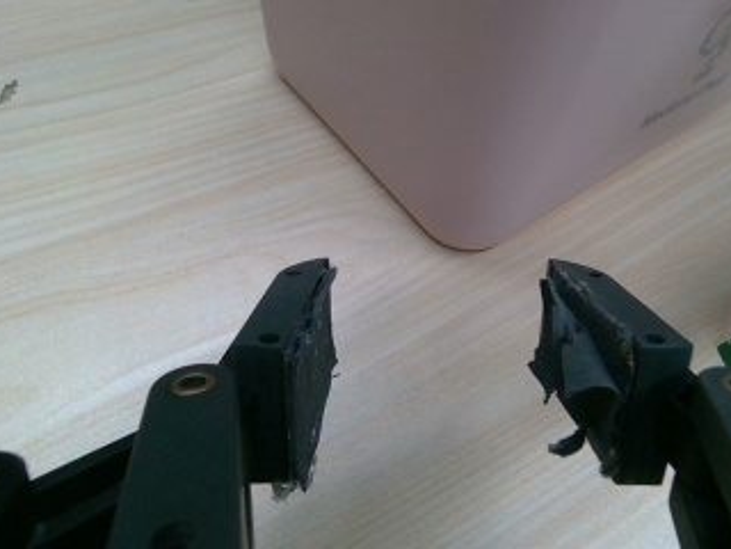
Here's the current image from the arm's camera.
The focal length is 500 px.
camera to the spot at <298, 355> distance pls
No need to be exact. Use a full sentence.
By my estimate, the spot at <298, 355> is 76 mm from the camera.
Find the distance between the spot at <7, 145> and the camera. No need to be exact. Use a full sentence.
Measured from the camera, the spot at <7, 145> is 206 mm away.
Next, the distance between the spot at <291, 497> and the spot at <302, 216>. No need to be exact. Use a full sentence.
Measured in 3D, the distance from the spot at <291, 497> to the spot at <302, 216> is 98 mm.
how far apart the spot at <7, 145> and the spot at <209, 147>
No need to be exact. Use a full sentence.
The spot at <7, 145> and the spot at <209, 147> are 78 mm apart.
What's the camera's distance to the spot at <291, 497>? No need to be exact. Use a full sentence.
Along the camera's viewing axis, the spot at <291, 497> is 137 mm out.
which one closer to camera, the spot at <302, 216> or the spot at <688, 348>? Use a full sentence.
Of the spot at <302, 216> and the spot at <688, 348>, the shallower in depth is the spot at <688, 348>.
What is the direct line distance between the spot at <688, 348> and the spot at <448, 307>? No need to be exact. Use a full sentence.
The vector from the spot at <688, 348> to the spot at <448, 307> has a length of 102 mm.
